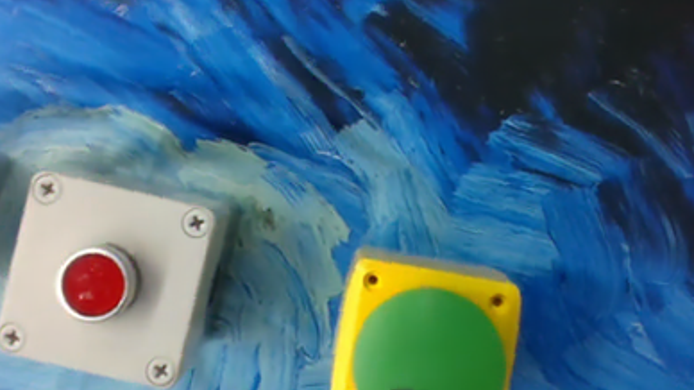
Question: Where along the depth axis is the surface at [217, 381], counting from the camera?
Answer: Estimated at 399 mm.

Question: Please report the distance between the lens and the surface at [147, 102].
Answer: Estimated at 395 mm.

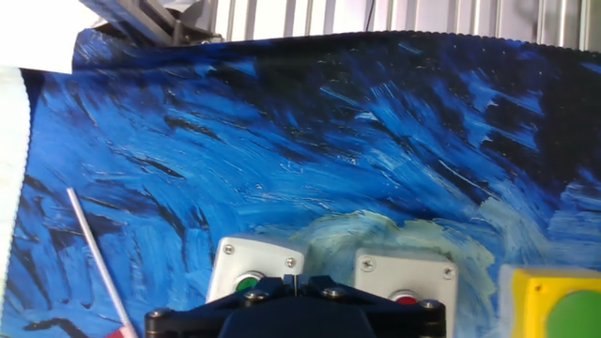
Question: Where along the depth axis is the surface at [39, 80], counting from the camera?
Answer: Estimated at 442 mm.

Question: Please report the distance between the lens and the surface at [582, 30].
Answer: Estimated at 406 mm.

